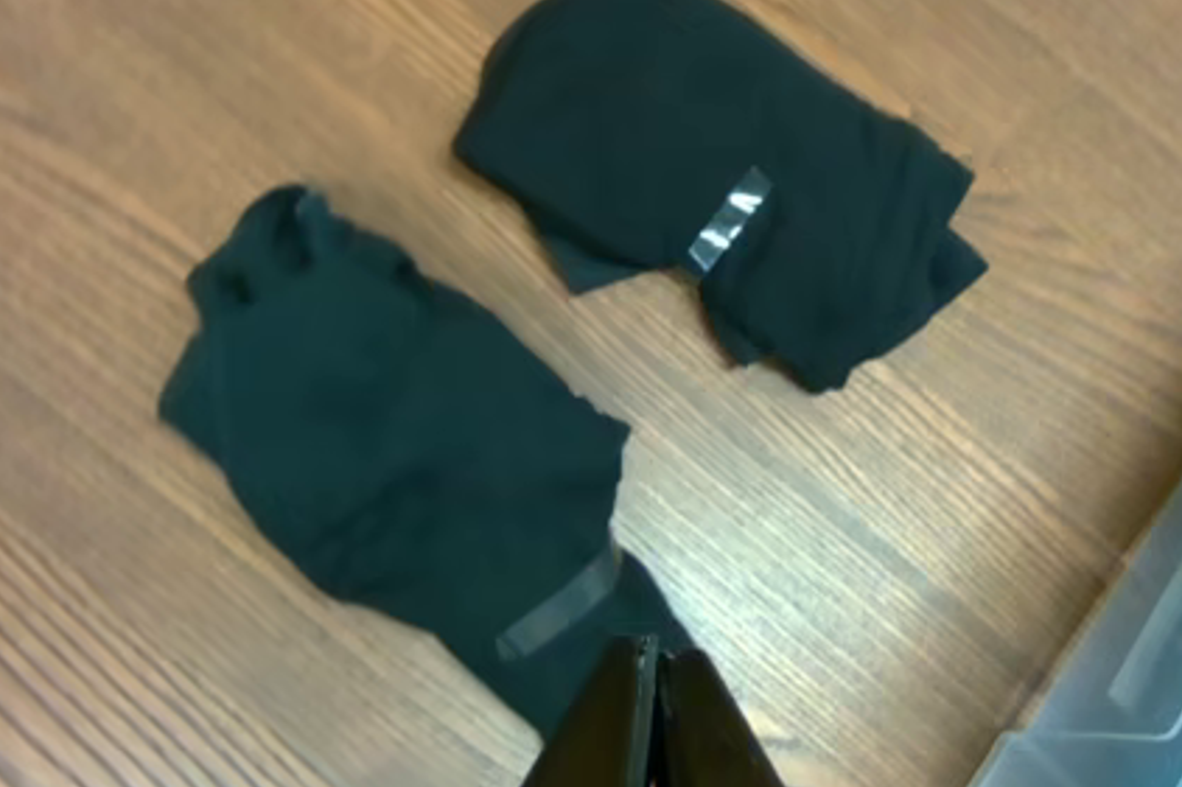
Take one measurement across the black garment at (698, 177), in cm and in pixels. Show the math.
True size ≈ 23.0 cm
Endpoints: (495, 45), (922, 324)
Apparent size = √((922 − 495)² + (324 − 45)²) = 510 px
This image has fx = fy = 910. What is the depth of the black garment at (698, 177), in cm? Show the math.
Distance = focal length × true size / apparent size = 910 × 23.0 / 510 = 41.0 cm
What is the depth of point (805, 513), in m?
0.401
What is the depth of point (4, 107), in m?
0.373
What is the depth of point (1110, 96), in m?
0.497
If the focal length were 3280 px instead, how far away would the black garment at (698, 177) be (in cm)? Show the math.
Distance = focal length × true size / apparent size = 3280 × 23.0 / 510 = 147.9 cm
